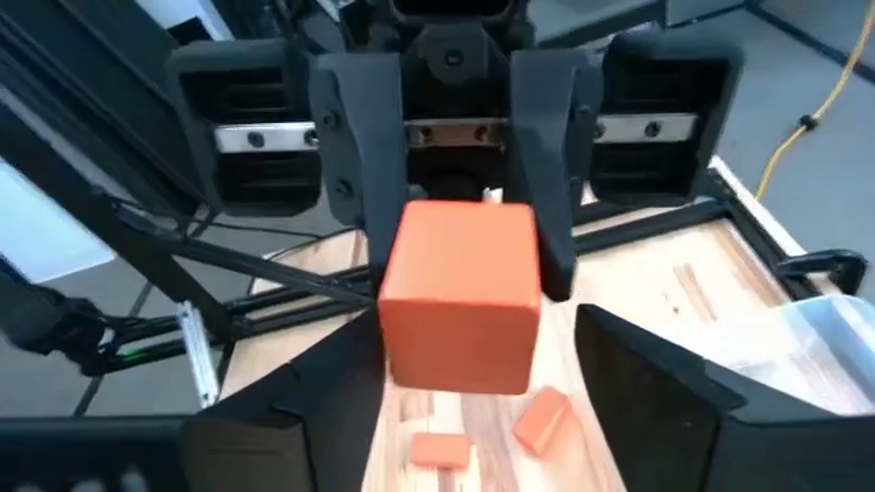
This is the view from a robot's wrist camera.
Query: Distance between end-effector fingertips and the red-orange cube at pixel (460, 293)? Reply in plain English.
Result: The red-orange cube at pixel (460, 293) is located 2.9 centimetres from the end effector's fingertips.
